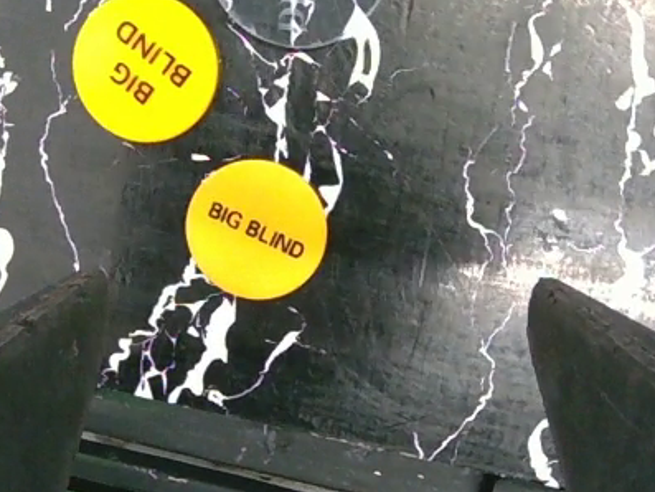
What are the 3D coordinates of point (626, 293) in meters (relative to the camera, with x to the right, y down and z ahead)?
(0.099, 0.015, 0.237)

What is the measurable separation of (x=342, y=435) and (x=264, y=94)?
12.3 cm

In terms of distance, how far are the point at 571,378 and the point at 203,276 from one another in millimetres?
151

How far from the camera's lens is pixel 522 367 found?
24.7 cm

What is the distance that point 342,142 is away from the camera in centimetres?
23.4

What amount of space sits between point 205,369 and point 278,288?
4.2 cm

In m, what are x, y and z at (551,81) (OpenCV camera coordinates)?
(0.071, -0.052, 0.223)

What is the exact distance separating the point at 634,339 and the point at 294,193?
0.482 feet

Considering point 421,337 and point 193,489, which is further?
point 193,489

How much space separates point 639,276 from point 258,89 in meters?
0.14

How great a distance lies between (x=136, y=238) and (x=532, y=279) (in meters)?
0.14

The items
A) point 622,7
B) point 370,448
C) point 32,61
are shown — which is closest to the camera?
point 622,7

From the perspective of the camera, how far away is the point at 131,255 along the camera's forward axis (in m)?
0.25

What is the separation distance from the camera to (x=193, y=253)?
245 millimetres

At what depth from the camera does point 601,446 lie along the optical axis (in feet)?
0.37

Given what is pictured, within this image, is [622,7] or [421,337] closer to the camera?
[622,7]

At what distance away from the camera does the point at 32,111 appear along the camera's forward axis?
0.24 m

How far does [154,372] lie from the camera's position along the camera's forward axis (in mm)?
260

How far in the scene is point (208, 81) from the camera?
0.23 meters

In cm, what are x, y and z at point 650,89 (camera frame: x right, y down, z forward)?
(10.2, -4.9, 22.1)

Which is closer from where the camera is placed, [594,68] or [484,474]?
[594,68]

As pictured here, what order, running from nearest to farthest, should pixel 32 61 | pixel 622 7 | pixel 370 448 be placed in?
pixel 622 7, pixel 32 61, pixel 370 448

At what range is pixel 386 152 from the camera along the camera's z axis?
0.23 meters
